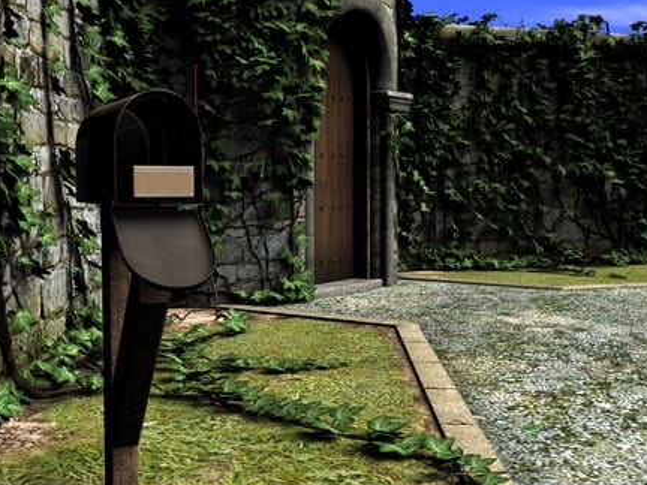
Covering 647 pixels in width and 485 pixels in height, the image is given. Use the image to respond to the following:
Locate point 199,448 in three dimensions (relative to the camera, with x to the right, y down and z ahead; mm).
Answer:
(-490, 817, 3084)

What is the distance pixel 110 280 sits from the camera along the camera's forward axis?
238 centimetres

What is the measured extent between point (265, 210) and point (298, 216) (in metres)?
0.31

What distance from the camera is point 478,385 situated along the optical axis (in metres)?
4.24

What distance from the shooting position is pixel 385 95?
794 centimetres

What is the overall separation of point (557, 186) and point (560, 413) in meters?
7.03

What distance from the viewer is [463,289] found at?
26.0 feet

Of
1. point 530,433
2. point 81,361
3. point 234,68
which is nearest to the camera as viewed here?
point 530,433

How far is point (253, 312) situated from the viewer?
632 centimetres

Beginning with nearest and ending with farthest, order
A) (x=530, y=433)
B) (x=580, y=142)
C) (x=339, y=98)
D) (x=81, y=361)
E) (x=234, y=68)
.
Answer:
(x=530, y=433) < (x=81, y=361) < (x=234, y=68) < (x=339, y=98) < (x=580, y=142)

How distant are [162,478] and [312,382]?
4.82ft

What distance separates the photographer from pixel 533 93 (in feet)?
33.1

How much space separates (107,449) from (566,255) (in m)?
8.67

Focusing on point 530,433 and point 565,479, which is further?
point 530,433

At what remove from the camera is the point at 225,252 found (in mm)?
6708

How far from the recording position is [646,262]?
10551 millimetres

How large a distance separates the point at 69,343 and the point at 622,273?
7.14 m

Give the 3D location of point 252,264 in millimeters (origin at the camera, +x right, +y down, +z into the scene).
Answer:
(-624, 190, 6794)

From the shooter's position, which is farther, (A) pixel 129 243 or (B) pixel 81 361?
(B) pixel 81 361

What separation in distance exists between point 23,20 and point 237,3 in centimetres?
260

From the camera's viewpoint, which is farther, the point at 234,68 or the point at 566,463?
the point at 234,68

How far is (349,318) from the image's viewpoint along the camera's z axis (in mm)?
5987

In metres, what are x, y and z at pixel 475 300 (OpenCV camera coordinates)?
(1.42, 0.54, 7.20)
